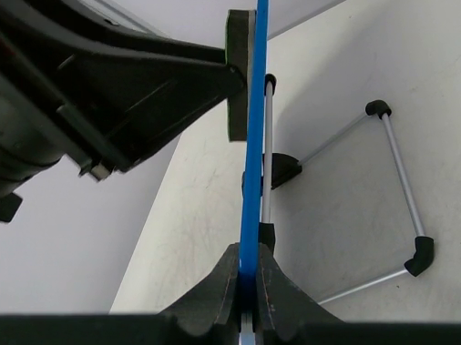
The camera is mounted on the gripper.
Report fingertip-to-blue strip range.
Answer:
0.032 m
